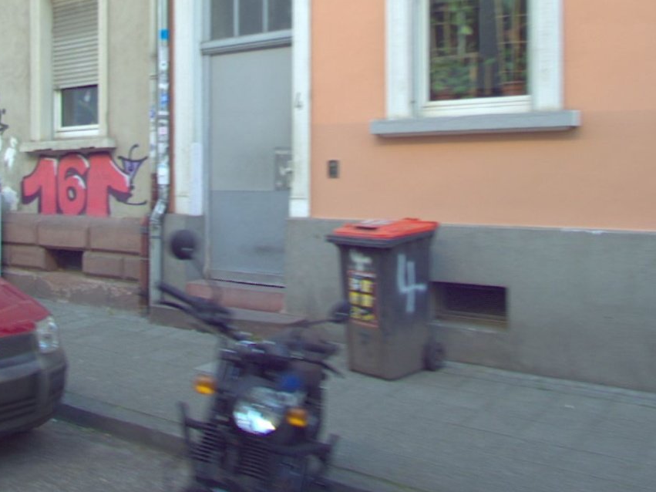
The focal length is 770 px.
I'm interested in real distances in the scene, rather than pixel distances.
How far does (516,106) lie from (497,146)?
1.14ft

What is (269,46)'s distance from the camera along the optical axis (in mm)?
7052

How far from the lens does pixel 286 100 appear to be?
7001 millimetres

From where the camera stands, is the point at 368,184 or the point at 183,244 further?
the point at 183,244

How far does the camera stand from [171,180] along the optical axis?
292 inches

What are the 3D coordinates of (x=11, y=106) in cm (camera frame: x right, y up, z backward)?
(-387, 164, -885)

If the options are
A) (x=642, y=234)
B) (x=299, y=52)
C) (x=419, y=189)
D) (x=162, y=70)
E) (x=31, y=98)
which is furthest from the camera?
(x=31, y=98)

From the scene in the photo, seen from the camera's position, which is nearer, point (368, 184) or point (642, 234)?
point (642, 234)

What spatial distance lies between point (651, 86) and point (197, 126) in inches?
155

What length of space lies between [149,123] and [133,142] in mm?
303

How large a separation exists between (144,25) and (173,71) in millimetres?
648

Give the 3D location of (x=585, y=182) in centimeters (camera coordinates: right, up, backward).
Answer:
(172, 44, -557)

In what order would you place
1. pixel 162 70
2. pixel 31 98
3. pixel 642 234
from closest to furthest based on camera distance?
pixel 642 234 → pixel 162 70 → pixel 31 98

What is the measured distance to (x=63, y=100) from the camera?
28.4 feet

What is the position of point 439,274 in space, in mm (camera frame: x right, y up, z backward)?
(776, -188, -5782)

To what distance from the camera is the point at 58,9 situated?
853 cm

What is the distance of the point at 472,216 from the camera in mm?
5969

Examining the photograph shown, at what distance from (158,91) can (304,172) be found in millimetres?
1833

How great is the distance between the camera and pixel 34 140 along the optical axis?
27.9 ft

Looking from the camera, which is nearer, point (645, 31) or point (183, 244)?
point (645, 31)

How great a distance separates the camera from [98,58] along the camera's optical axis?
8.26 meters

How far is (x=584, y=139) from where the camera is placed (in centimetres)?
552

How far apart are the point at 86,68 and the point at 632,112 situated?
5711mm
